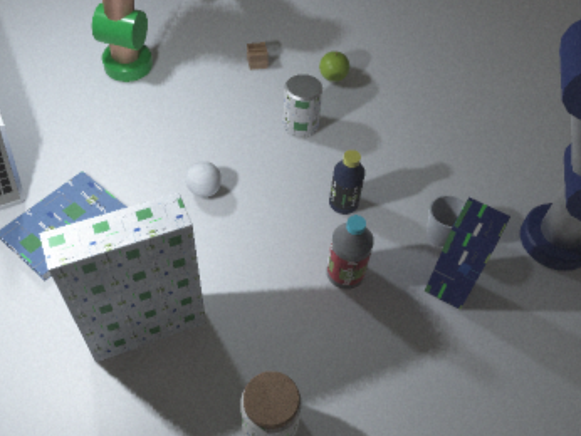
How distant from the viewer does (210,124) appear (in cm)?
133.0

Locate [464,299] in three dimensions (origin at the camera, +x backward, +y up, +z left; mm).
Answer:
(-1079, -136, -289)

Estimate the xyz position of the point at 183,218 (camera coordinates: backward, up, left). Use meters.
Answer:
(-0.842, -0.001, 0.139)

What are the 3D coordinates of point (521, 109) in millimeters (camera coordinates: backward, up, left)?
(-1396, 234, -499)

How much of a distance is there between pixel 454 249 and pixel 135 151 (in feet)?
2.14

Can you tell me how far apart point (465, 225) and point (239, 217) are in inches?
16.85

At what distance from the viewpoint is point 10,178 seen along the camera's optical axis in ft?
3.98

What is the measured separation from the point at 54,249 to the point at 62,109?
2.022 feet

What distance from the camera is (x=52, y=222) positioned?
1151mm

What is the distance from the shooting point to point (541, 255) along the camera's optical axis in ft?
3.77

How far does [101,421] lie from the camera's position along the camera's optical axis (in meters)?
0.97

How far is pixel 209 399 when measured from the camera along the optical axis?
99.9 cm

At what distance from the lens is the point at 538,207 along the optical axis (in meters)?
1.20

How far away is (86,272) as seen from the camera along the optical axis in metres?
0.83

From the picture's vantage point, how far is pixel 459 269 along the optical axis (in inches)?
40.44
